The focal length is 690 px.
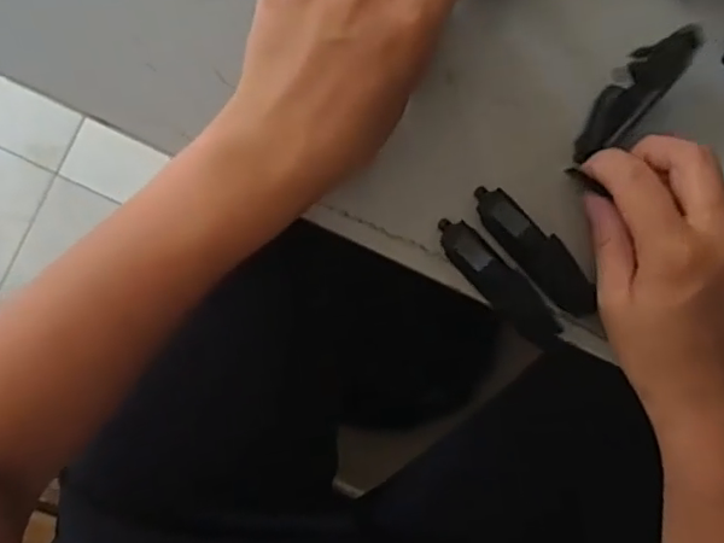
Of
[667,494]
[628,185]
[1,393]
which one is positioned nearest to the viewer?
[1,393]

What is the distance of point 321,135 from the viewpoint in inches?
11.04

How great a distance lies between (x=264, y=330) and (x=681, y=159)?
286 mm

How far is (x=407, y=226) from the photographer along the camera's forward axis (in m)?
0.346

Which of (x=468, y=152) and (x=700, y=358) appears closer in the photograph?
(x=700, y=358)

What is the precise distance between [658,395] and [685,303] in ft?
0.155

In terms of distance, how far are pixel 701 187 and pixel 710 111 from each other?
90mm

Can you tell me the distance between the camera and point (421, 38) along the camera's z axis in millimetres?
279

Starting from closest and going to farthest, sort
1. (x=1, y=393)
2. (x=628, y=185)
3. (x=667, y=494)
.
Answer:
1. (x=1, y=393)
2. (x=628, y=185)
3. (x=667, y=494)

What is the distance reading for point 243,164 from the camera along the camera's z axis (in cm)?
28.0

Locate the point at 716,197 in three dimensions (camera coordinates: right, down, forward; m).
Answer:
(0.155, -0.032, 0.302)

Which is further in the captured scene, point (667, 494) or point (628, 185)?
point (667, 494)

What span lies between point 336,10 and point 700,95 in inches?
8.46

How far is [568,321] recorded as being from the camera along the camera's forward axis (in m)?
0.349

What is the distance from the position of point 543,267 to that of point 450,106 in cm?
9.3

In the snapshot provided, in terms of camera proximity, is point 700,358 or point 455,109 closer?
point 700,358

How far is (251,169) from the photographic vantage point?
27.9 centimetres

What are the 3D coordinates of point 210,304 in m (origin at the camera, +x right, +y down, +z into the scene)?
(-0.103, 0.023, 0.476)

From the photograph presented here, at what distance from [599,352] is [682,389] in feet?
0.151

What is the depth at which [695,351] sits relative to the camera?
0.306m

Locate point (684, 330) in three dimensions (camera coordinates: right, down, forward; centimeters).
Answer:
(14.2, 2.6, 30.3)

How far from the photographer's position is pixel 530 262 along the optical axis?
348 millimetres

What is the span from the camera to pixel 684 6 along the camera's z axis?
0.360 m
